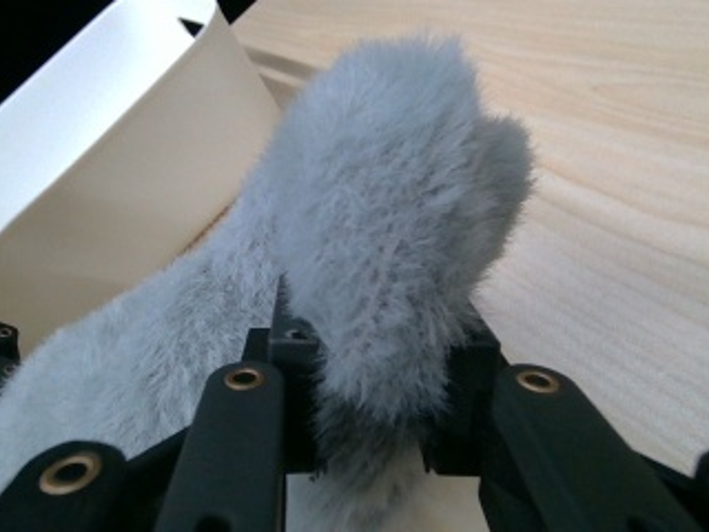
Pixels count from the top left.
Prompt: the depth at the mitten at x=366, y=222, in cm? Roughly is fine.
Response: 8 cm

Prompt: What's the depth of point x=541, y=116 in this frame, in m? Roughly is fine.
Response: 0.25 m

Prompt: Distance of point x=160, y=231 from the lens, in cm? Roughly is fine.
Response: 28 cm

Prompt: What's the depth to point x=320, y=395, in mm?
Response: 78 mm

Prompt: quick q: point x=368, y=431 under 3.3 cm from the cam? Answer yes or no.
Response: no

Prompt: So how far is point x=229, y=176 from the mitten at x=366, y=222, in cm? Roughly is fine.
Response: 24 cm

